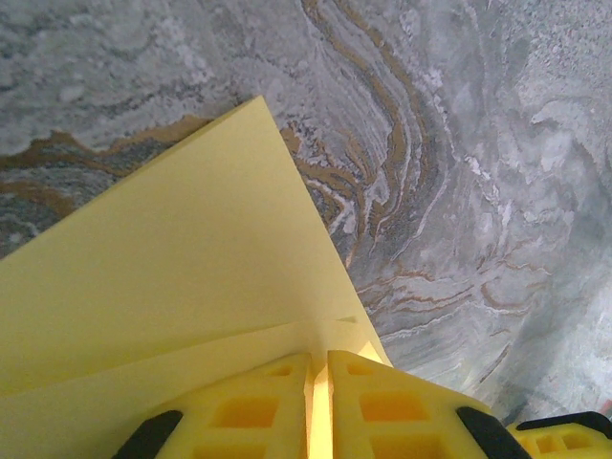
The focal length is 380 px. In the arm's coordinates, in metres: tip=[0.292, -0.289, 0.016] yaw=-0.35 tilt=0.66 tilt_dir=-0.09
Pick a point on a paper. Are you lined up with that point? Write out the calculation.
Paper: at (128, 301)
Going straight down, the gripper lands at: (312, 368)
Offset right in the image ≈ -0.039 m
Offset up in the image ≈ 0.031 m
Image right, in the arm's axes = (cos(yaw), sin(yaw)) = (cos(-0.35), sin(-0.35)) = (0.939, -0.343)
Image up, in the arm's axes = (-sin(yaw), cos(yaw)) = (0.343, 0.939)
Move = offset right × image right + offset up × image up = -0.039 × (0.939, -0.343) + 0.031 × (0.343, 0.939) = (-0.026, 0.042) m
Goal = tip + move = (0.292, -0.289) + (-0.026, 0.042) = (0.266, -0.247) m
Length of the move = √((-0.026)² + 0.042²) = 0.049 m
Lined up (within 0.02 m)? 0.049 ≥ 0.02, so no
